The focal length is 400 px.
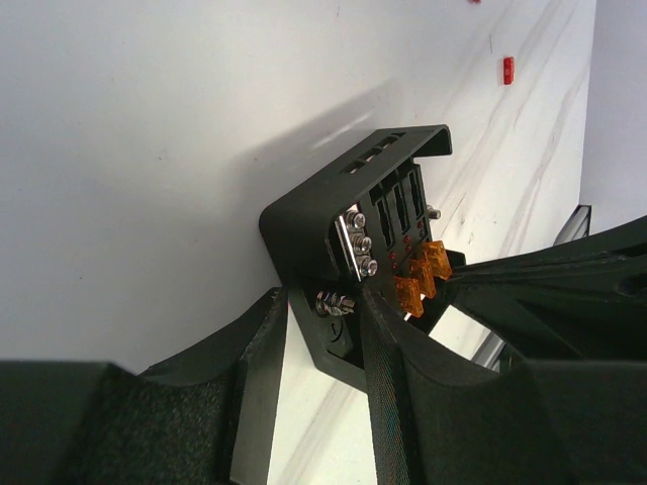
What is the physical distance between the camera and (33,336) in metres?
0.093

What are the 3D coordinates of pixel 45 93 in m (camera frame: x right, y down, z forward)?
(-0.063, -0.034, 0.088)

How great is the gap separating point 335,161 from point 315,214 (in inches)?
1.71

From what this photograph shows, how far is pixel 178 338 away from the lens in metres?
0.122

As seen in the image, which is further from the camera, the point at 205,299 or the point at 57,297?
the point at 205,299

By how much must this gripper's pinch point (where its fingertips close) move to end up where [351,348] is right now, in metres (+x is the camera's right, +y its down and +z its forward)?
(0.018, 0.024, 0.009)

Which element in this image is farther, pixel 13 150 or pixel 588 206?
pixel 588 206

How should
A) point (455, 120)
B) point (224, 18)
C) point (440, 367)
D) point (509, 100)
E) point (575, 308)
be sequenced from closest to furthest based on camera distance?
1. point (440, 367)
2. point (224, 18)
3. point (575, 308)
4. point (455, 120)
5. point (509, 100)

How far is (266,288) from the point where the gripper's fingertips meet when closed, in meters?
0.015

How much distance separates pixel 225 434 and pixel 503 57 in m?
0.312

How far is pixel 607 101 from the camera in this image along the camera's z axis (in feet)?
1.760

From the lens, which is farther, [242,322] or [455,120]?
[455,120]

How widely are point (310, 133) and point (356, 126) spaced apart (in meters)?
0.028

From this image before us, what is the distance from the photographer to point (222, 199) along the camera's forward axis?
4.96 inches

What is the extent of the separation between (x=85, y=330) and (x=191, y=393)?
69 mm

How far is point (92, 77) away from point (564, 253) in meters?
0.161

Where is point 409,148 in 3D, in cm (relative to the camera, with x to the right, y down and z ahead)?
(3.2, -3.6, 14.6)

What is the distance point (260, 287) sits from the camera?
0.471 ft

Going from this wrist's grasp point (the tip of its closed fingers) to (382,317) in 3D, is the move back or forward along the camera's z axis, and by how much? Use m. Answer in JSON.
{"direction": "back", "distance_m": 0.041}

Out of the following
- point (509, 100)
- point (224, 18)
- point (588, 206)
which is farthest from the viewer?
point (588, 206)

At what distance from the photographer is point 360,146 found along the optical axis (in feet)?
0.542

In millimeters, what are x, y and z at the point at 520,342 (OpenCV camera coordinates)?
(83, 41, 166)

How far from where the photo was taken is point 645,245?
0.414 feet

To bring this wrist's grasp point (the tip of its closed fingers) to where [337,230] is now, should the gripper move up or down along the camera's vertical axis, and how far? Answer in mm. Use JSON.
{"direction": "up", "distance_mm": 22}

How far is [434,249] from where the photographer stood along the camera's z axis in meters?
0.175

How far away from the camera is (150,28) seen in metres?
0.102
